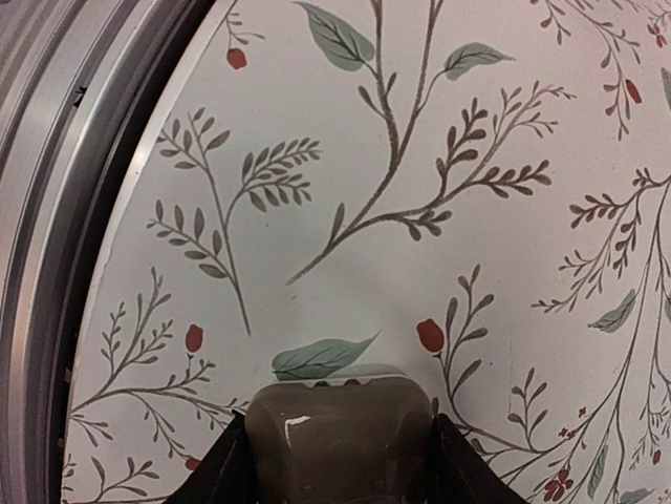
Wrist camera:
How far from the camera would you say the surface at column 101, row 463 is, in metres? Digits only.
0.097
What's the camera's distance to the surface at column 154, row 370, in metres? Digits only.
0.098
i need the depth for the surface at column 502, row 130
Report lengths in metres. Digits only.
0.102
